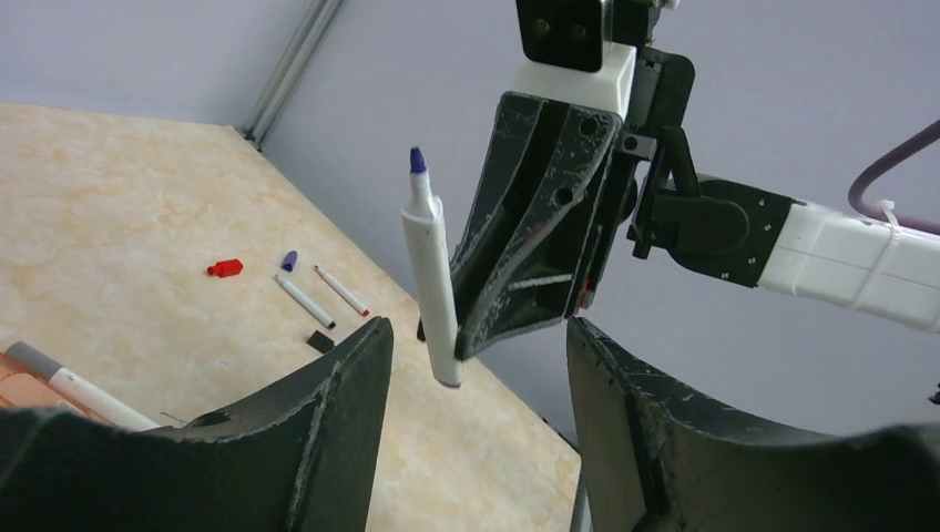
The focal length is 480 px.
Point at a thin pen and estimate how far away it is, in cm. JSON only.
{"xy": [341, 290], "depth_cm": 57.3}
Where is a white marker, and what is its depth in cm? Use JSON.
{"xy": [304, 299], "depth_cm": 51.7}
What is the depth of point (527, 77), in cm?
23.0
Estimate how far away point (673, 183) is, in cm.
28.3
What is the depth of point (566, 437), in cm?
72.1
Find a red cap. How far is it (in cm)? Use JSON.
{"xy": [225, 267], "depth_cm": 46.8}
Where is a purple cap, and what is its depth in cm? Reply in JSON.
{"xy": [288, 259], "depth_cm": 54.9}
